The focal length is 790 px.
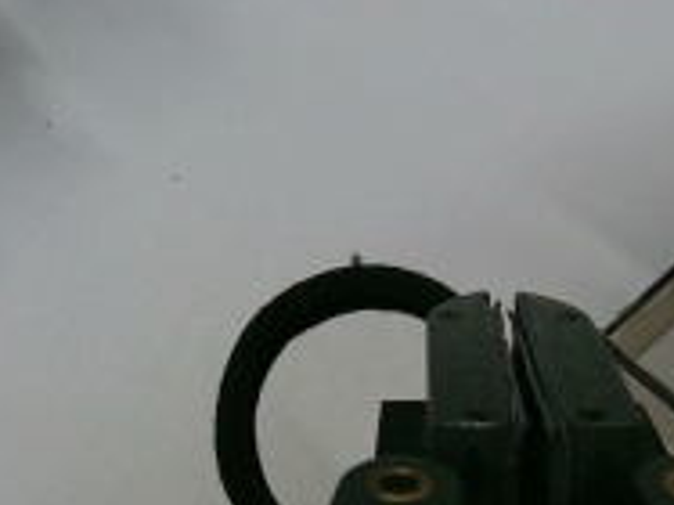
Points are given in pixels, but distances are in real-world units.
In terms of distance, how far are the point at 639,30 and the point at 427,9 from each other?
83mm

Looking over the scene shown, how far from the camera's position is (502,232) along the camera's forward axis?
244 millimetres

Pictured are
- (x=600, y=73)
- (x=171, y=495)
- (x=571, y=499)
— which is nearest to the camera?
(x=571, y=499)

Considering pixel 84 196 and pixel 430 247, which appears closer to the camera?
pixel 430 247

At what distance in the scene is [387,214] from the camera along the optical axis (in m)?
0.258

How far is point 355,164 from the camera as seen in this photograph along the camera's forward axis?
27.4cm

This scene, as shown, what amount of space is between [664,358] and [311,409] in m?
0.100

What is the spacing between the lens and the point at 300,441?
0.217 metres

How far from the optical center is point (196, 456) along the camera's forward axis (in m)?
0.221

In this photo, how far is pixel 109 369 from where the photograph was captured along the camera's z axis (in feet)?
0.803

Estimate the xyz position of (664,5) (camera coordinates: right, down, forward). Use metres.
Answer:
(0.124, -0.093, 0.288)

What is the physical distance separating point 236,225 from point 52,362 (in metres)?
0.071

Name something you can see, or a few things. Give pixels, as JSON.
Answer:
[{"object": "black ring", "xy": [293, 391]}]

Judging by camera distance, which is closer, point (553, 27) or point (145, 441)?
point (145, 441)

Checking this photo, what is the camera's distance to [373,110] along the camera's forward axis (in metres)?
0.288

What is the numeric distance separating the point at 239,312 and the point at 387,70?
112mm

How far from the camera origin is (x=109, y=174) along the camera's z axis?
295 mm

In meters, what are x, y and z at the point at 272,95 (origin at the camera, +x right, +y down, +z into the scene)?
(-0.023, -0.058, 0.303)
